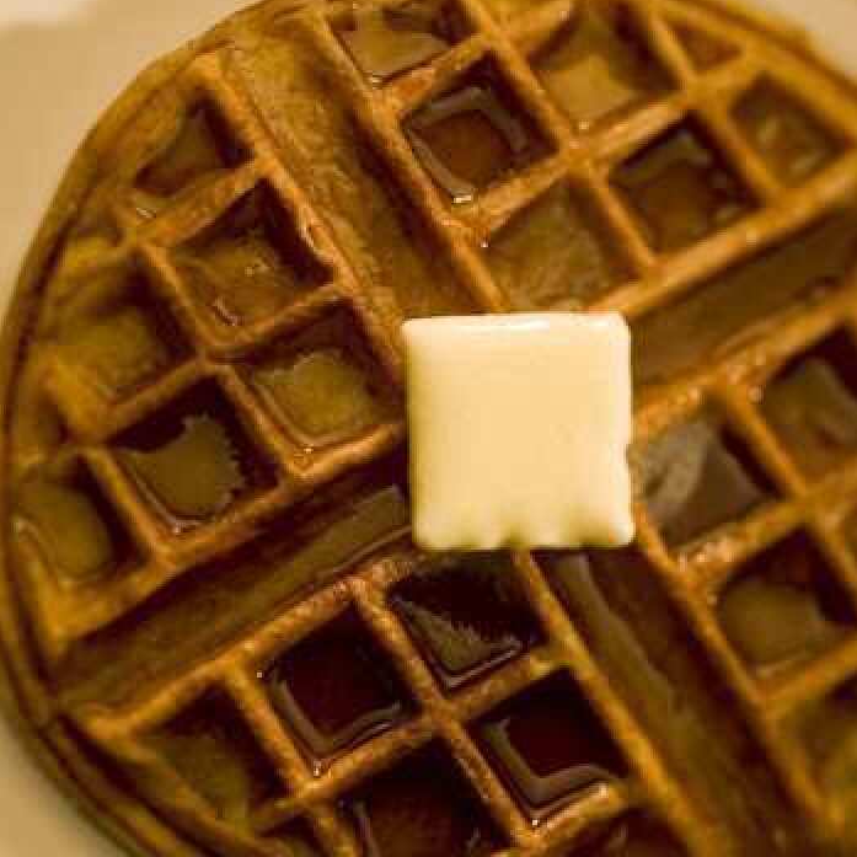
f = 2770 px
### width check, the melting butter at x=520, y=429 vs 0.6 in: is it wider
Yes.

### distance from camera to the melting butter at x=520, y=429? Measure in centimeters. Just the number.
39.4

